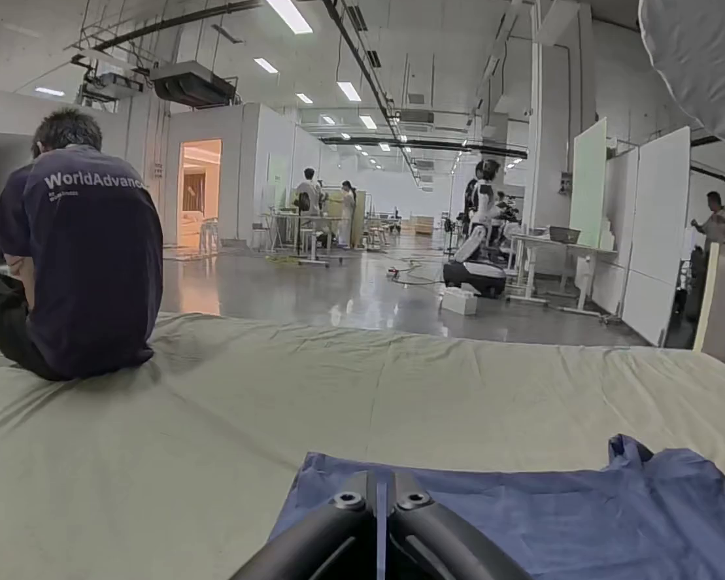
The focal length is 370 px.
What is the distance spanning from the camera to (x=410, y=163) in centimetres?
702.6

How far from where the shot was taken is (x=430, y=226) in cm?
679.2

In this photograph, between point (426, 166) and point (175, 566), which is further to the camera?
point (426, 166)

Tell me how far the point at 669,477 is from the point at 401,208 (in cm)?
700.3

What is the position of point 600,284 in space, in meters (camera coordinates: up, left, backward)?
(0.093, -2.713, -3.699)

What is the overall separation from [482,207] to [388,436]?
3822mm

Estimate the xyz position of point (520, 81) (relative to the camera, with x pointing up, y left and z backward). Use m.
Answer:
(4.114, -2.996, -6.131)

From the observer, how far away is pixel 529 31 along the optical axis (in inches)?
206.44

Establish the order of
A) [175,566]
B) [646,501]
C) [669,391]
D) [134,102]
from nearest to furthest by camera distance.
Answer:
[175,566] < [646,501] < [669,391] < [134,102]

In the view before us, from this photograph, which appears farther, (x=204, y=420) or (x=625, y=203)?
(x=625, y=203)

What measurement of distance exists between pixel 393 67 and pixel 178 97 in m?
4.40

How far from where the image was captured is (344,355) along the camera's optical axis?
86.6cm

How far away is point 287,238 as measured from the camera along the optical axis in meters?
6.71

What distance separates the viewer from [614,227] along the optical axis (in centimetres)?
342.8

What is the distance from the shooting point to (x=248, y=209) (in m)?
7.01

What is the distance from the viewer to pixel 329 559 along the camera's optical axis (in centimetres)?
6.7

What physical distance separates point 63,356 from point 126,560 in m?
0.52

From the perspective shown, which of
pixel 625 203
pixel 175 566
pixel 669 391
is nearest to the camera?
pixel 175 566

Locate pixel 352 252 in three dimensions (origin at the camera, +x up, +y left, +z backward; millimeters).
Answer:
(705, 184, -6893)

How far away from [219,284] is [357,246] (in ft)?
10.87

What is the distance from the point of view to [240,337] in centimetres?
95.2

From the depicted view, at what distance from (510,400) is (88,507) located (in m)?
0.71

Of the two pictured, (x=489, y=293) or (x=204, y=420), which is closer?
(x=204, y=420)
